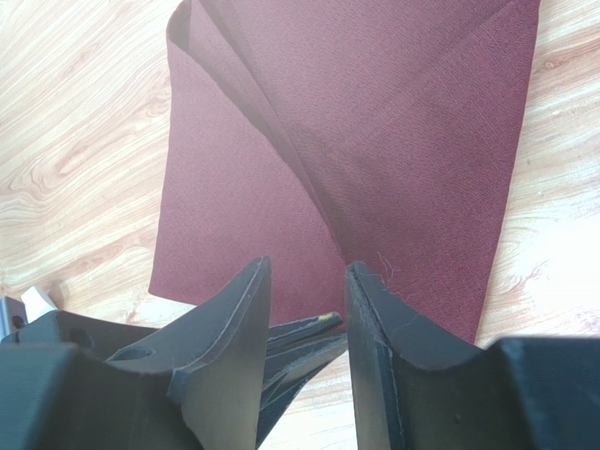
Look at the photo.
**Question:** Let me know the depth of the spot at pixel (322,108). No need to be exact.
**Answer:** 29 cm

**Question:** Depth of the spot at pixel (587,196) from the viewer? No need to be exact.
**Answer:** 22 cm

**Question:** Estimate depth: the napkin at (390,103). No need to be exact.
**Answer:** 27 cm

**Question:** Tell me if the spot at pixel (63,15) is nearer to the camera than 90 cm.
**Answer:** Yes

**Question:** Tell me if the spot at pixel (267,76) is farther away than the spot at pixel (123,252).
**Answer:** No

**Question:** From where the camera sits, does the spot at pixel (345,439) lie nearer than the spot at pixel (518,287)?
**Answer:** No

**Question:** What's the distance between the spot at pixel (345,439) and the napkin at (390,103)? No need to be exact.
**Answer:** 22 cm

